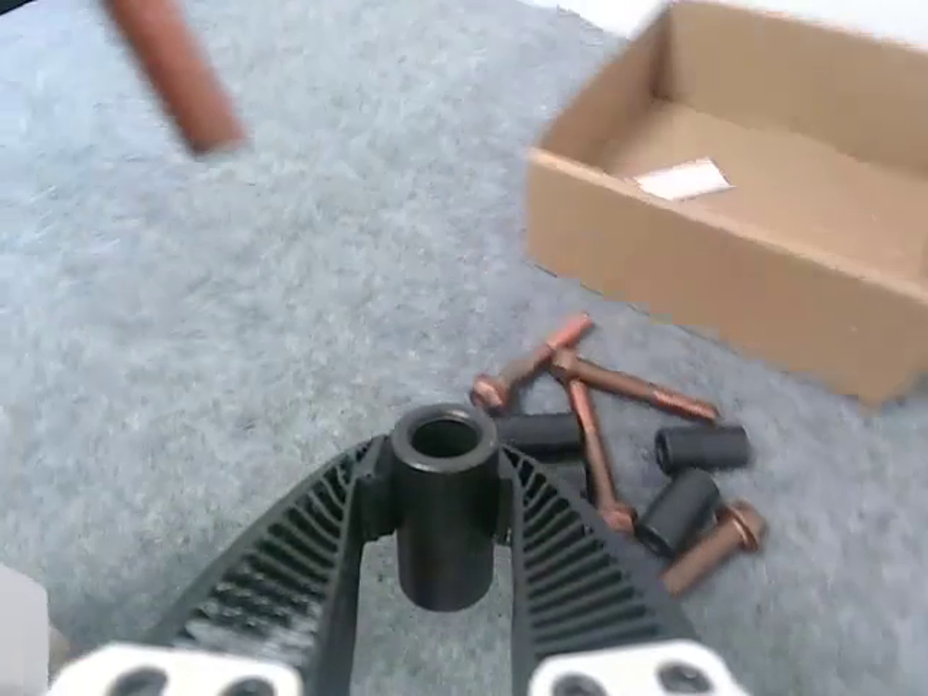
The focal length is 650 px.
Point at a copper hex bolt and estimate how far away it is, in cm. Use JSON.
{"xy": [740, 529], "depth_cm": 25.1}
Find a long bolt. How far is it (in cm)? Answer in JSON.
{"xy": [569, 366], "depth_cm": 29.4}
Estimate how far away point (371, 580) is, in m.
0.255
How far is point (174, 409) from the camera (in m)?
0.303
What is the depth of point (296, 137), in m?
0.429
